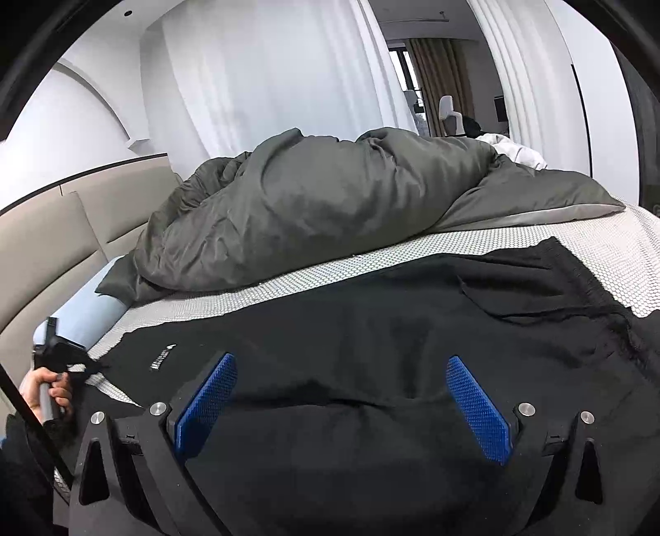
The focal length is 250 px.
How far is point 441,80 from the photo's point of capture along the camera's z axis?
95.74 inches

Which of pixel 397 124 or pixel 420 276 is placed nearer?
pixel 420 276

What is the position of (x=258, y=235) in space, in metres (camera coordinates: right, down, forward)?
(-0.164, -0.096, 0.479)

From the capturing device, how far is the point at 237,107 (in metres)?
1.273

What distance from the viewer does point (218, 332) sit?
36.6 centimetres

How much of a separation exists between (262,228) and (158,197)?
138.0cm

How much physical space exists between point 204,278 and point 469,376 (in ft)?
1.884

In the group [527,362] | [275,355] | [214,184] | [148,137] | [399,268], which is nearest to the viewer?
[527,362]

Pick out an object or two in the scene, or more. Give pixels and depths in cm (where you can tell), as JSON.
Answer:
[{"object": "white label", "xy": [161, 358], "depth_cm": 33.0}, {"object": "crumpled grey duvet", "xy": [330, 198], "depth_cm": 44.5}, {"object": "beige headboard", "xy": [62, 230]}]

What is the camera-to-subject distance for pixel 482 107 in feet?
8.171

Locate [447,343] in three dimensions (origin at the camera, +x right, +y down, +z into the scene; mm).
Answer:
(99, 56, 214)

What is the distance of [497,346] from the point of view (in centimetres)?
18.0

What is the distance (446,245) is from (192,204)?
758mm

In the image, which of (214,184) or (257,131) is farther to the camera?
(257,131)

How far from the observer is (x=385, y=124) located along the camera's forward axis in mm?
1333

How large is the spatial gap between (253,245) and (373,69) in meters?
1.440

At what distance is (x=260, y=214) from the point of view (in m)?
0.473

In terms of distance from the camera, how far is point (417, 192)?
445mm
